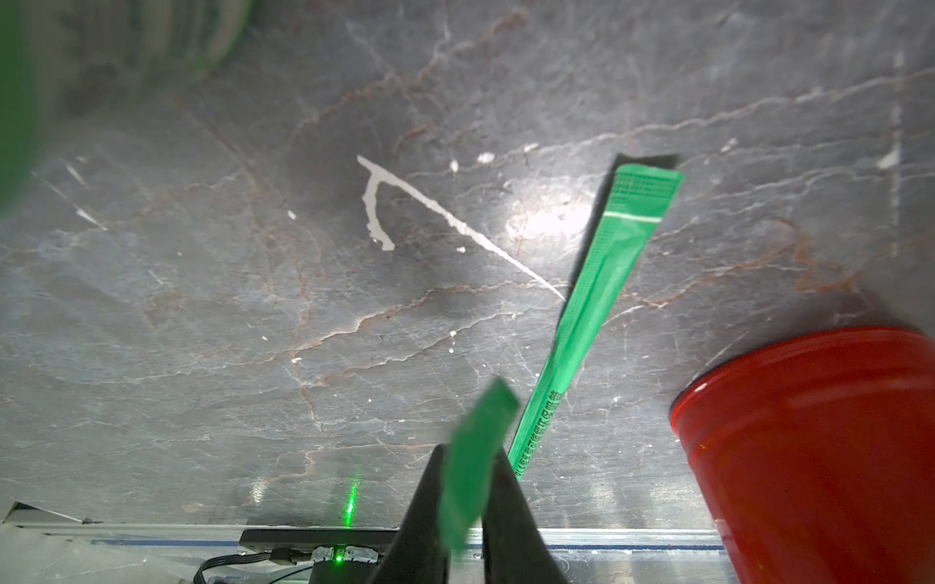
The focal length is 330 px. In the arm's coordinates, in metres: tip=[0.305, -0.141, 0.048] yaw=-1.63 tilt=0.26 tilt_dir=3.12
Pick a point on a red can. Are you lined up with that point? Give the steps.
Red can: pixel (803, 428)
Where the gripper would land: (465, 356)
Gap right in the picture ~ 0.101 m
Gap up in the picture ~ 0.004 m
Picture right, in the arm's axes = (cos(yaw), sin(yaw)) = (cos(-1.63), sin(-1.63)) = (-0.059, -0.998)
Picture up, in the arm's axes = (-sin(yaw), cos(yaw)) = (0.998, -0.059)
Move = gap right * picture right + gap up * picture up = 0.101 * (-0.059, -0.998) + 0.004 * (0.998, -0.059) = (-0.002, -0.101) m
Target = tip + move = (0.305, -0.141) + (-0.002, -0.101) = (0.303, -0.242) m
Distance to move = sqrt((-0.002)**2 + (-0.101)**2) = 0.101 m
Lined up (within 0.02 m)? 0.101 >= 0.02, so no
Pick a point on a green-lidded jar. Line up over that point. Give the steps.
Green-lidded jar: pixel (89, 55)
Where the gripper would land: (465, 356)
Gap right in the picture ~ -0.069 m
Gap up in the picture ~ 0.090 m
Picture right, in the arm's axes = (cos(yaw), sin(yaw)) = (cos(-1.63), sin(-1.63)) = (-0.059, -0.998)
Picture up, in the arm's axes = (-sin(yaw), cos(yaw)) = (0.998, -0.059)
Move = gap right * picture right + gap up * picture up = -0.069 * (-0.059, -0.998) + 0.090 * (0.998, -0.059) = (0.094, 0.064) m
Target = tip + move = (0.305, -0.141) + (0.094, 0.064) = (0.399, -0.077) m
Distance to move = sqrt(0.094**2 + 0.064**2) = 0.114 m
Lined up before moving (within 0.02 m)? 0.114 >= 0.02, so no
